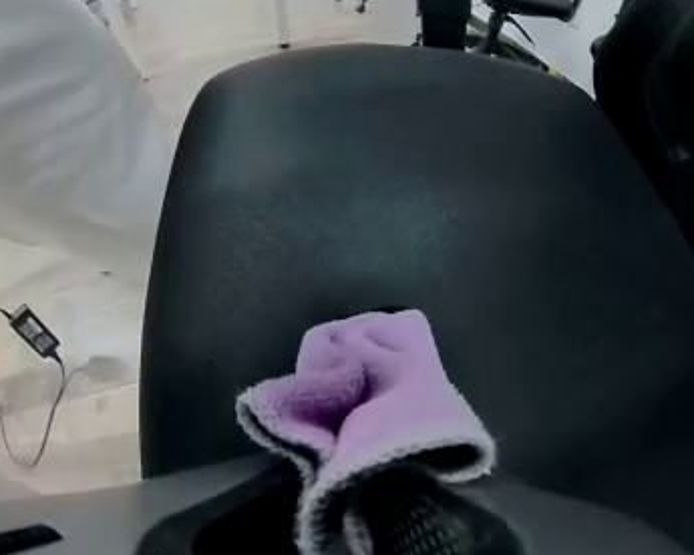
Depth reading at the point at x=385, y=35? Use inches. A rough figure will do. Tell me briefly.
55 inches.
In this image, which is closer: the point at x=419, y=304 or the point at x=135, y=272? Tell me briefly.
Looks like the point at x=419, y=304.
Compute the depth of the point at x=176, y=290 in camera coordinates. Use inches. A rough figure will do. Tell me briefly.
The camera is 6 inches from the point at x=176, y=290.
